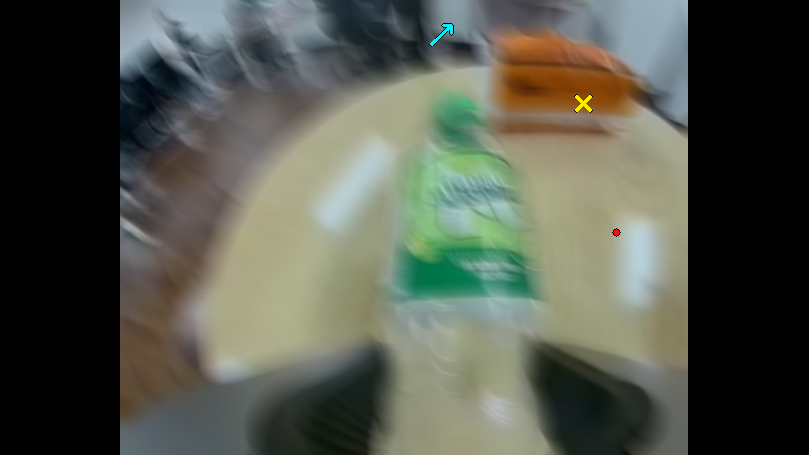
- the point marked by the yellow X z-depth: 16.1 cm
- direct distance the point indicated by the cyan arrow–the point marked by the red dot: 285.3 cm
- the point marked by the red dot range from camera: 12.7 cm
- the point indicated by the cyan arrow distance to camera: 195.6 cm
